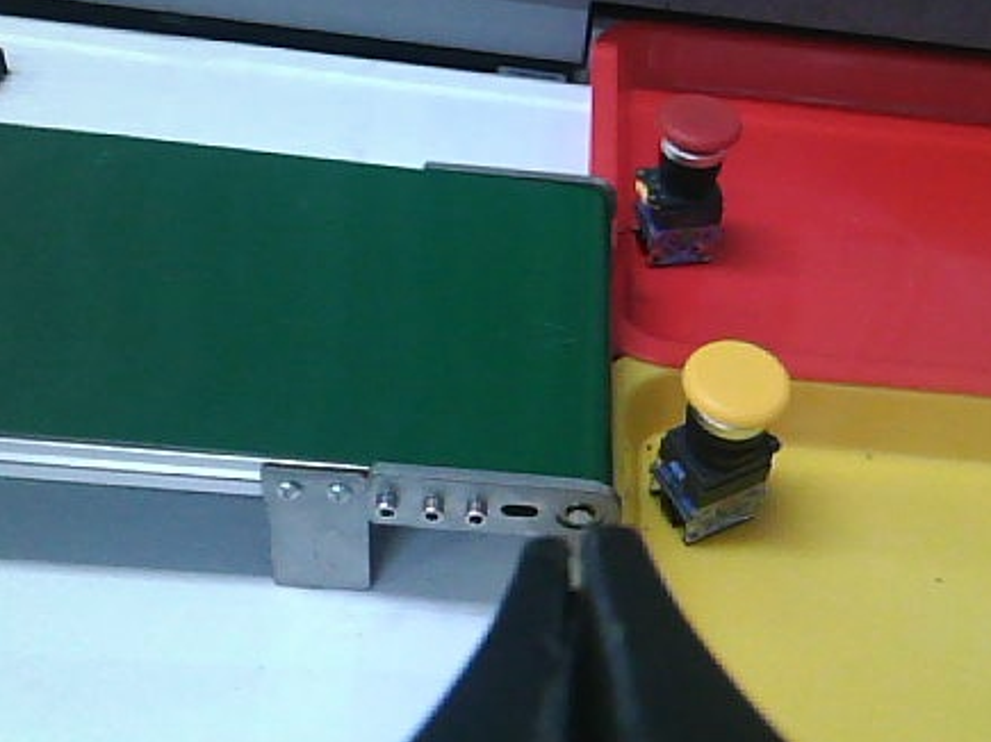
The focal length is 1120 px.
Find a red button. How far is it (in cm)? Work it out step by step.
Location: (700, 124)
Opposite edges: (661, 125), (739, 125)
Apparent span = 739 - 661 = 78 px
Actual span ~ 3.4 cm
Depth = focal length * actual span / apparent span = 1120 * 3.4 / 78 = 48.8 cm
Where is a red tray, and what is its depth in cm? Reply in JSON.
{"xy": [962, 226], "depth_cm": 57.4}
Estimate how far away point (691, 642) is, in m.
0.090
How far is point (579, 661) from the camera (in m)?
0.089
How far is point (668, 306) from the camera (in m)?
0.513
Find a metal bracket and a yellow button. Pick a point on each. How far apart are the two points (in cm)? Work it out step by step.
Metal bracket: at (324, 510), depth ~ 36.4 cm
Yellow button: at (734, 381), depth ~ 38.4 cm
Gap in the image plane ~ 14.2 cm
Depth gap = 38.4 - 36.4 = 2.0 cm
Straight-line distance = sqrt(gap in the image plane**2 + depth gap**2) = sqrt(14.2**2 + 2.0**2) = 14.3 cm
